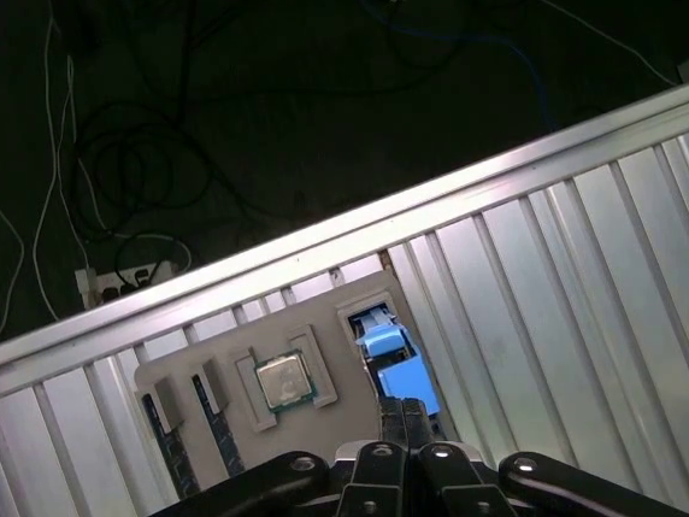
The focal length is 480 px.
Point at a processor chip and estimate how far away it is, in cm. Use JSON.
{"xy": [283, 379], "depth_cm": 34.0}
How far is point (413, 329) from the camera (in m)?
0.360
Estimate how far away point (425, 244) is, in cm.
37.0
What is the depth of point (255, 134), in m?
1.190
